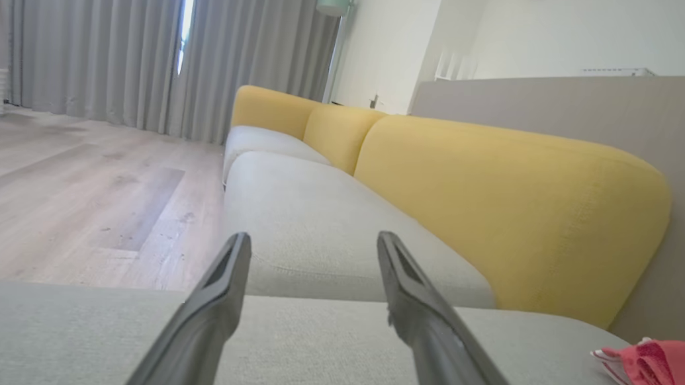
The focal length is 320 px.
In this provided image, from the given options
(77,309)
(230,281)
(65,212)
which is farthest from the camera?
(65,212)

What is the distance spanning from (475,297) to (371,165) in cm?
91.5

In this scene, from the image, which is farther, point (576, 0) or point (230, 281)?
point (576, 0)

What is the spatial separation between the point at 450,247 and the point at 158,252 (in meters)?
0.95

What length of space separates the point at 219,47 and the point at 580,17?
2894 millimetres

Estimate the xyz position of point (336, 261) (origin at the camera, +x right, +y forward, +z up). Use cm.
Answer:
(-1.1, 58.0, -12.5)

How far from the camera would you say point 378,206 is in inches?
39.36

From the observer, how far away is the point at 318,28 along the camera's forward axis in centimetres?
343.7

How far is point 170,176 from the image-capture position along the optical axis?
1885 millimetres

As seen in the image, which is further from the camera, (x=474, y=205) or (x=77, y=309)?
(x=474, y=205)

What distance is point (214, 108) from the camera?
3.29m

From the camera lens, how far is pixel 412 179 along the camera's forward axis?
3.886 ft

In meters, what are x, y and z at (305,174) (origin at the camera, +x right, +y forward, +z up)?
(-0.134, 1.153, 0.065)

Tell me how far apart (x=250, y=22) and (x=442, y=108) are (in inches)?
95.84

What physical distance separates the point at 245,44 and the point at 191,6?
22.71 inches

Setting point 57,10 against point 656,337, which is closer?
point 656,337

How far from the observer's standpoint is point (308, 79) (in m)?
3.53

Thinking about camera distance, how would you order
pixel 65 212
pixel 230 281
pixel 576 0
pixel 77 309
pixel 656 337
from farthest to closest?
pixel 576 0, pixel 65 212, pixel 656 337, pixel 77 309, pixel 230 281

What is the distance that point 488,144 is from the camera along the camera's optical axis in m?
0.92

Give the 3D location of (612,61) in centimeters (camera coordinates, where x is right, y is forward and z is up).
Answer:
(94.9, 122.0, 46.0)

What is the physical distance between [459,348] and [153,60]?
145.56 inches

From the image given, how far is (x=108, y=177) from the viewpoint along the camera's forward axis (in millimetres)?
1599

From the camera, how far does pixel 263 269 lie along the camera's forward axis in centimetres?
52.7
